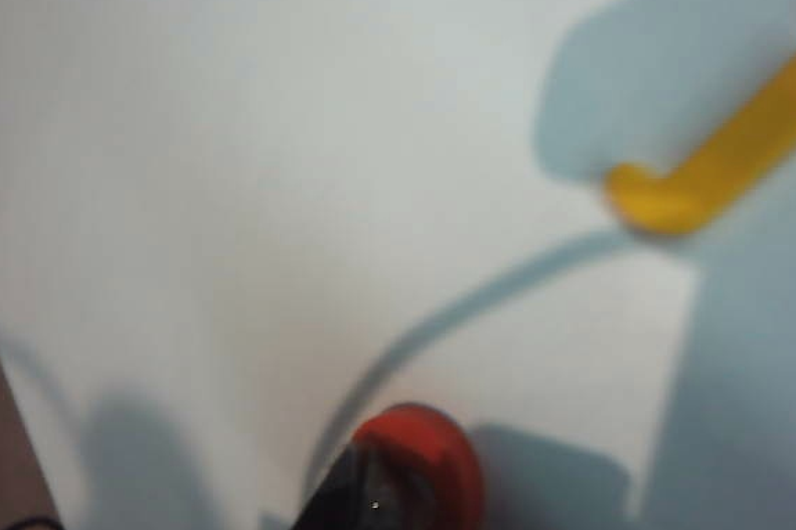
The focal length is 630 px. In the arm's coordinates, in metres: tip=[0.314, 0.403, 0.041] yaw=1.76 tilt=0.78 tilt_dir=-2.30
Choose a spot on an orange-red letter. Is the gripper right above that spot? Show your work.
Orange-red letter: at (433, 464)
Where the gripper would land: (370, 461)
Error right in the image ~ 0.012 m
Error up in the image ~ 0.002 m
Image right, in the arm's axes = (cos(yaw), sin(yaw)) = (cos(1.76), sin(1.76)) = (-0.188, 0.982)
Image up, in the arm's axes = (-sin(yaw), cos(yaw)) = (-0.982, -0.188)
Move = error right * image right + error up * image up = 0.012 * (-0.188, 0.982) + 0.002 * (-0.982, -0.188) = (-0.004, 0.011) m
Goal = tip + move = (0.314, 0.403) + (-0.004, 0.011) = (0.310, 0.414) m
Distance to move = sqrt((-0.004)**2 + 0.011**2) = 0.012 m
Lined up (within 0.02 m)? 0.012 < 0.02, so yes
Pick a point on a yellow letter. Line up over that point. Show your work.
Yellow letter: at (738, 155)
Where the gripper would land: (370, 461)
Error right in the image ~ 0.051 m
Error up in the image ~ 0.044 m
Image right, in the arm's axes = (cos(yaw), sin(yaw)) = (cos(1.76), sin(1.76)) = (-0.188, 0.982)
Image up, in the arm's axes = (-sin(yaw), cos(yaw)) = (-0.982, -0.188)
Move = error right * image right + error up * image up = 0.051 * (-0.188, 0.982) + 0.044 * (-0.982, -0.188) = (-0.053, 0.042) m
Goal = tip + move = (0.314, 0.403) + (-0.053, 0.042) = (0.261, 0.445) m
Distance to move = sqrt((-0.053)**2 + 0.042**2) = 0.068 m
Lined up to begin with (within 0.02 m)? 0.068 >= 0.02, so no
